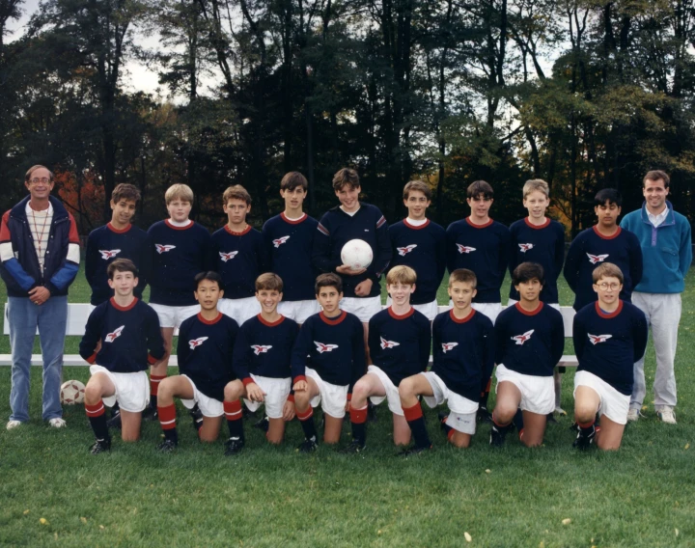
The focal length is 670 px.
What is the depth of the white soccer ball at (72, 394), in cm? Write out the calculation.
Endpoints: (72, 379), (72, 405)
Physical span ≈ 24.0 cm
Span in the image = 405 − 379 = 26 px
Distance from the camera = focal length × physical span ÷ span in the image = 670 × 24.0 ÷ 26 = 618.5 cm
